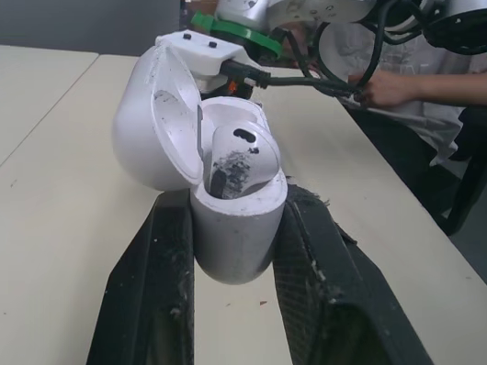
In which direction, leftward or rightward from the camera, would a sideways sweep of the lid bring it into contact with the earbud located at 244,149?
rightward

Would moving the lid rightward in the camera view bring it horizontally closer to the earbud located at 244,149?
yes

